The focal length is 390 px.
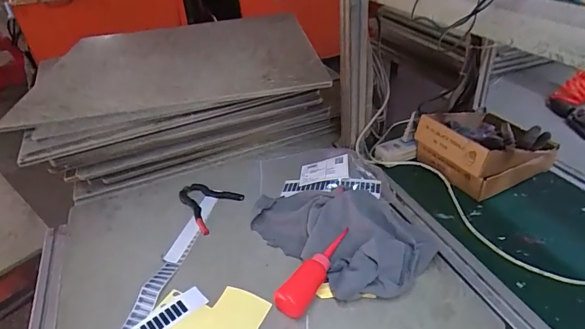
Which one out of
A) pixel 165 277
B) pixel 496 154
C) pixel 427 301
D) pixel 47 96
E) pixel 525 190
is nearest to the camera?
pixel 427 301

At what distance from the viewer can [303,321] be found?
1.865 ft

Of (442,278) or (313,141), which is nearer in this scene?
(442,278)

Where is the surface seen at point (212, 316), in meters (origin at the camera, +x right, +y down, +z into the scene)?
(-0.121, 0.229, 0.585)

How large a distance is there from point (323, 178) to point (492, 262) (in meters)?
0.336

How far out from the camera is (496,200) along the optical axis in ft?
2.477

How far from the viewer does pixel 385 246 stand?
0.612 m

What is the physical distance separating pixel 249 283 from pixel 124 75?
62.1 cm

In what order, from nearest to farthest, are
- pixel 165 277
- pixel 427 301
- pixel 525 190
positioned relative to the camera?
pixel 427 301, pixel 165 277, pixel 525 190

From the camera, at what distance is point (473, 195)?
0.755 metres

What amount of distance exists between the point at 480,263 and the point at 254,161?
493mm

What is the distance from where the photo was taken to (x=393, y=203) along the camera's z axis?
2.536 ft

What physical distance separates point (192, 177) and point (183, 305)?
14.51 inches

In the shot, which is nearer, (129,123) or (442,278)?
(442,278)

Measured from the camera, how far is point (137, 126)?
79.9cm

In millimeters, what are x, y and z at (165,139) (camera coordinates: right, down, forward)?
(-275, -55, 846)

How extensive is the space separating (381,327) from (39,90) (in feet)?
2.979

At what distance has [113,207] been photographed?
0.826 meters

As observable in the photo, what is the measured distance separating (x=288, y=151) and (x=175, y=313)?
45.9 centimetres

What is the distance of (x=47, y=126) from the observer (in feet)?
2.595

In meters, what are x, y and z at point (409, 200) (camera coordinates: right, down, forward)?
(0.233, 0.071, 0.775)

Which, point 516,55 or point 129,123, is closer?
point 129,123

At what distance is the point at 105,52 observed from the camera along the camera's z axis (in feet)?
3.295
